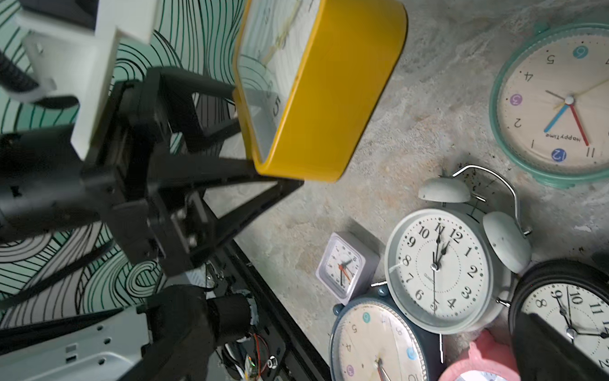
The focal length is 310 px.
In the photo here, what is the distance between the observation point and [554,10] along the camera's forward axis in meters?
0.244

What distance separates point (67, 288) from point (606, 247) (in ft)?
2.797

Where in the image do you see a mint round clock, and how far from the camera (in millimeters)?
[581, 104], 207 millimeters

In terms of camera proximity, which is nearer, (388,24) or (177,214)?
(388,24)

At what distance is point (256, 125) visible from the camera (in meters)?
0.180

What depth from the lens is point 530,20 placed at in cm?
25.9

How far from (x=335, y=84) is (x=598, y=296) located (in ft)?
0.734

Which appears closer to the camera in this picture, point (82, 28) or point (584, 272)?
point (82, 28)

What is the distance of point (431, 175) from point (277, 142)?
0.755 ft

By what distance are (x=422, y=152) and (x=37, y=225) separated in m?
0.313

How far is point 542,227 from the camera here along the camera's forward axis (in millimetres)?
246

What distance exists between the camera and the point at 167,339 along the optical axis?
93 mm

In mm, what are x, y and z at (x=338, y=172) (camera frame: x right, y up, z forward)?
(20, 10, 166)

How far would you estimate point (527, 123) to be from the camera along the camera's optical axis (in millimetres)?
234

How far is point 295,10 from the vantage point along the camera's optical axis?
143 millimetres

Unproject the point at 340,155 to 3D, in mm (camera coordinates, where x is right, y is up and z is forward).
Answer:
(20, 18, 160)

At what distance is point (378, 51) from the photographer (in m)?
0.128

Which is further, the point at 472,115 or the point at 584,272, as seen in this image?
the point at 472,115
